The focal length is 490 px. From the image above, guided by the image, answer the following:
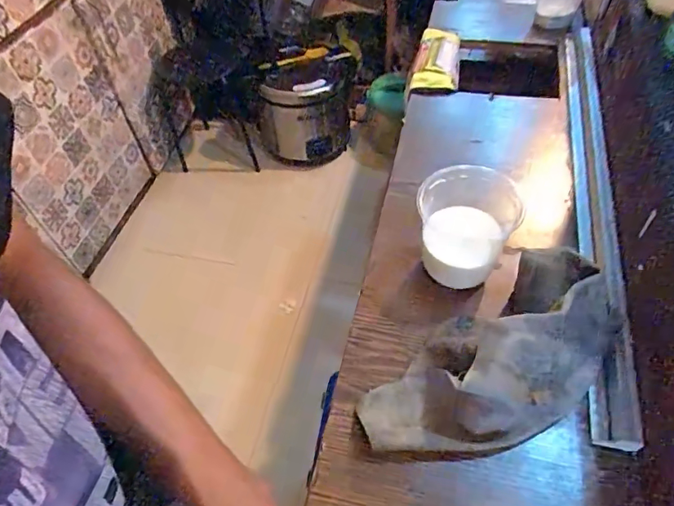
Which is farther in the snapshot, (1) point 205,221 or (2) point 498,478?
(1) point 205,221

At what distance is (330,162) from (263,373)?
0.931 metres

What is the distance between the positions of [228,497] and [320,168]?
1.812 m

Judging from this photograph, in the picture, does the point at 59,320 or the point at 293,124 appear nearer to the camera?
the point at 59,320

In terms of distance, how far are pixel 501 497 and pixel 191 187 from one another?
2.013m

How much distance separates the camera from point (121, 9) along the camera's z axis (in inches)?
61.67

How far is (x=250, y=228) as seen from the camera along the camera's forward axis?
85.05 inches

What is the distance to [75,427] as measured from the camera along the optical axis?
311mm

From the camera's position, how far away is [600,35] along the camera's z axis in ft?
2.006

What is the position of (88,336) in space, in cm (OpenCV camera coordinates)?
(-17.7, 6.0, 34.6)

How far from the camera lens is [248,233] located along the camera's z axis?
2173 mm

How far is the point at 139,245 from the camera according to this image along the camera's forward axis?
206.2 cm

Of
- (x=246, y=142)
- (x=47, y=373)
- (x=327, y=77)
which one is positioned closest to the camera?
(x=47, y=373)

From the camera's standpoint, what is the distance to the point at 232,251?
218.9 centimetres

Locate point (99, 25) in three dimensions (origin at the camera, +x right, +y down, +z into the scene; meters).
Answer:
(-0.724, -0.691, 1.478)

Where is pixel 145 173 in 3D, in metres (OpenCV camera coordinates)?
(-0.734, -0.305, 1.864)

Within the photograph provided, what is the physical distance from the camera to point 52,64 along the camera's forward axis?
1370mm

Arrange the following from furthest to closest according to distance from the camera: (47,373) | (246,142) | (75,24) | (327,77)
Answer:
(246,142), (327,77), (75,24), (47,373)

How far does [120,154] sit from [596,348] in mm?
1732

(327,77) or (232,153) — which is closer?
(327,77)

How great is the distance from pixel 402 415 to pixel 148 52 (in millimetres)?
1804

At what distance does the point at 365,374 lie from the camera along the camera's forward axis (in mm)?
417

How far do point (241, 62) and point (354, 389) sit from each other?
1880mm
